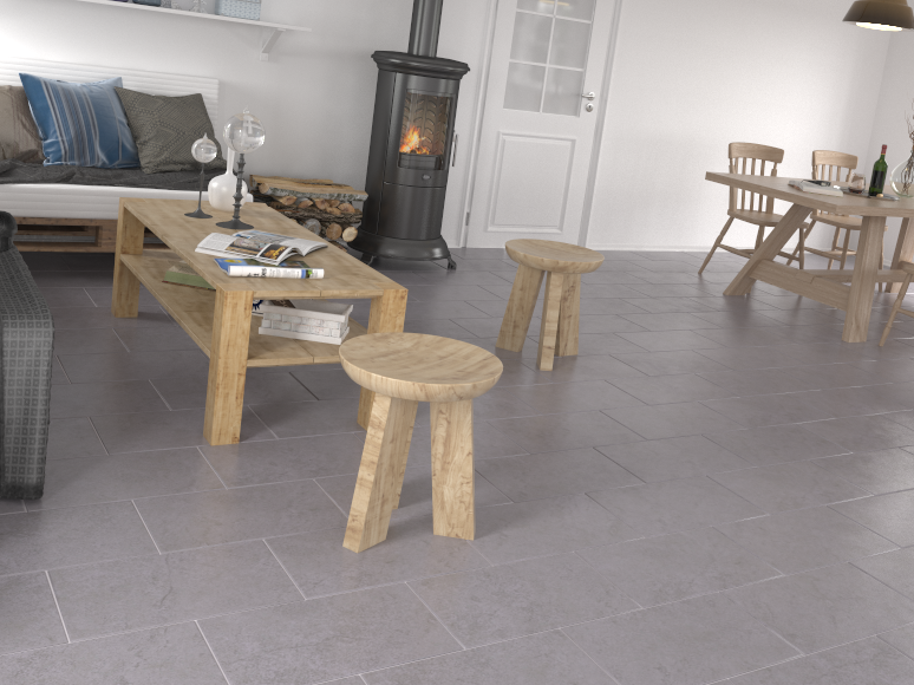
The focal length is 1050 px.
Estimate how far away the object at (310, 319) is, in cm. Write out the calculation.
Endpoints: (257, 307), (351, 312)
Physical span ≈ 31.7 cm
Span in pixels = √((351 - 257)² + (312 - 307)²) = 94 px
Depth = focal length · physical span / span in pixels = 1050 · 31.7 / 94 = 354.1 cm
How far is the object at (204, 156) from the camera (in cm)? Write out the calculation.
Endpoints: (205, 133), (198, 218)
Physical span ≈ 33.4 cm
Span in pixels = √((205 - 198)² + (218 - 133)²) = 85 px
Depth = focal length · physical span / span in pixels = 1050 · 33.4 / 85 = 412.6 cm
